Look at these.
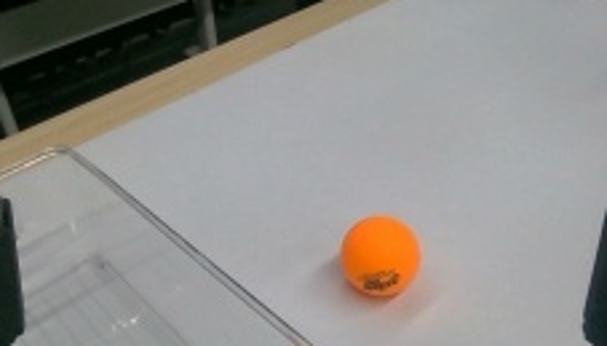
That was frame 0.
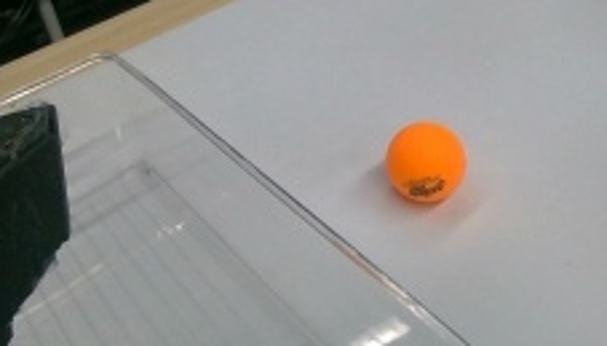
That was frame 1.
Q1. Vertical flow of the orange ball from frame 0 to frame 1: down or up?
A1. Up.

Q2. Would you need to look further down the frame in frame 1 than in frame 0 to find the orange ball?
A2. No.

